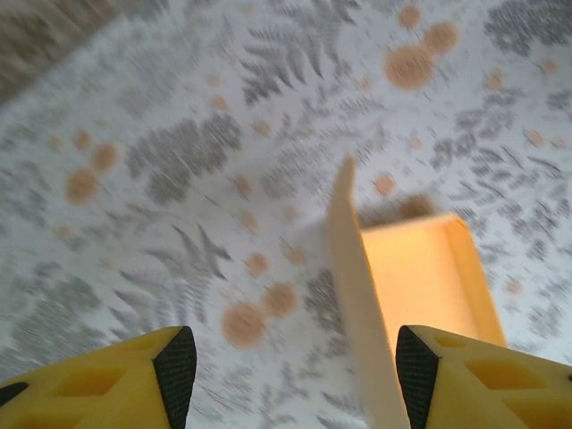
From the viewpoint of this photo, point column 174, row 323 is 33.5 centimeters away.
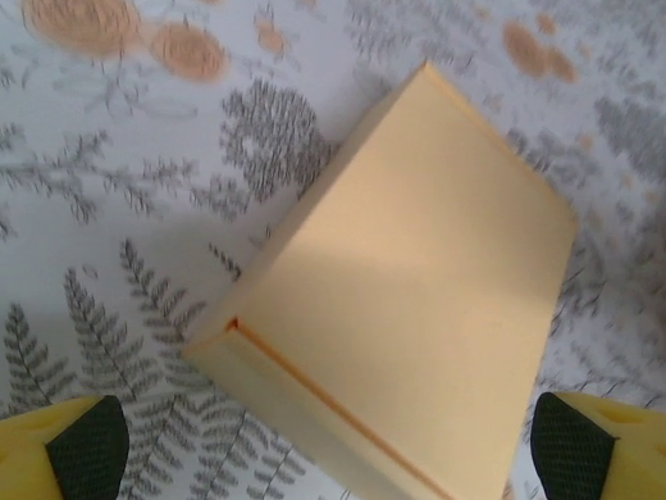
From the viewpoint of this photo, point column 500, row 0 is 35.9 centimeters away.
